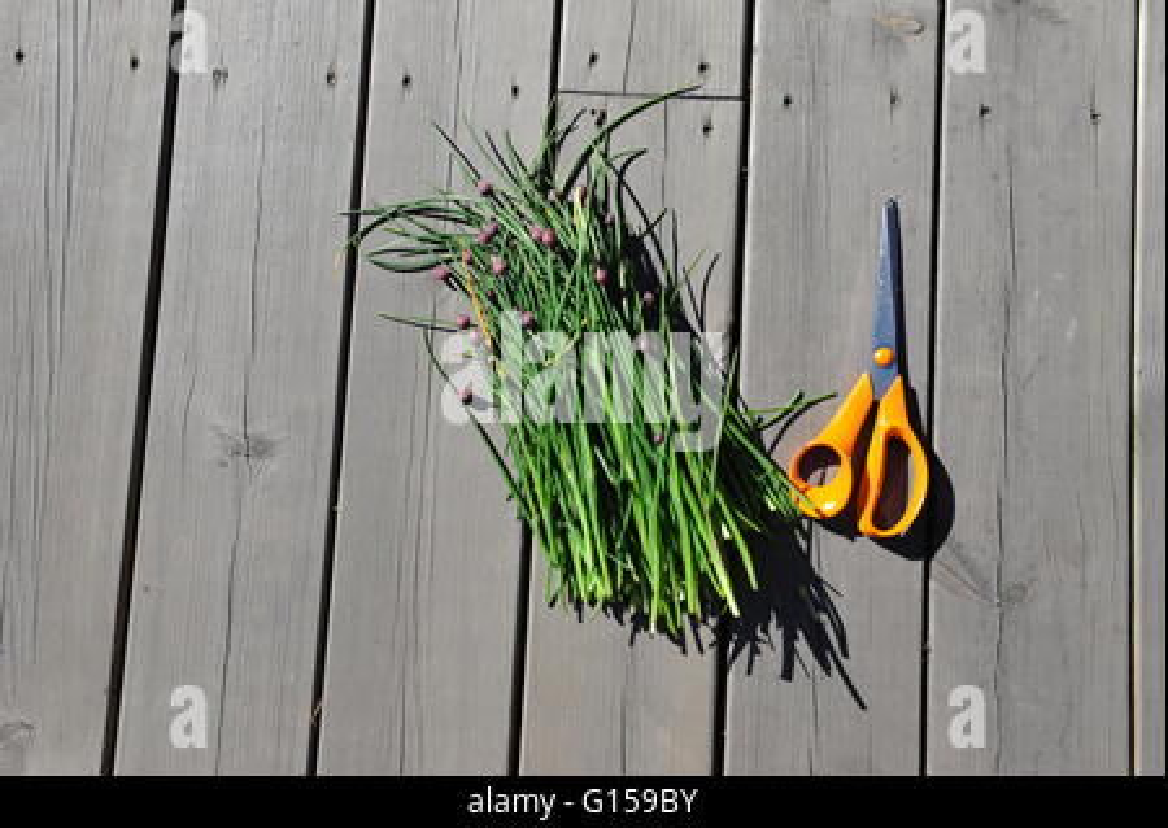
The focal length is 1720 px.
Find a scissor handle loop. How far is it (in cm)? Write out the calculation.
Pixel: (878, 465)
Edge pixels: (886, 535), (899, 377)
Apparent span = sqrt((899 - 886)**2 + (535 - 377)**2) = 159 px
Physical span ~ 9.8 cm
Depth = focal length * physical span / apparent span = 1720 * 9.8 / 159 = 106.0 cm
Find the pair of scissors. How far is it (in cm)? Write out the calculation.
Pixel: (857, 416)
Edge pixels: (860, 533), (894, 201)
Apparent span = sqrt((894 - 860)**2 + (533 - 201)**2) = 334 px
Physical span ~ 20.6 cm
Depth = focal length * physical span / apparent span = 1720 * 20.6 / 334 = 106.1 cm
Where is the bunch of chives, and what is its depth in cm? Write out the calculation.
Pixel: (606, 460)
Edge pixels: (481, 138), (704, 616)
Apparent span = sqrt((704 - 481)**2 + (616 - 138)**2) = 527 px
Physical span ~ 32.4 cm
Depth = focal length * physical span / apparent span = 1720 * 32.4 / 527 = 105.7 cm
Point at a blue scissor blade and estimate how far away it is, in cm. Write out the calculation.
Pixel: (886, 302)
Edge pixels: (878, 398), (891, 198)
Apparent span = sqrt((891 - 878)**2 + (398 - 198)**2) = 200 px
Physical span ~ 12.5 cm
Depth = focal length * physical span / apparent span = 1720 * 12.5 / 200 = 107.5 cm
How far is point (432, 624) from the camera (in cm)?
106.9
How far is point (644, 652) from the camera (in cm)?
106.7
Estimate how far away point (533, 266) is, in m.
1.065
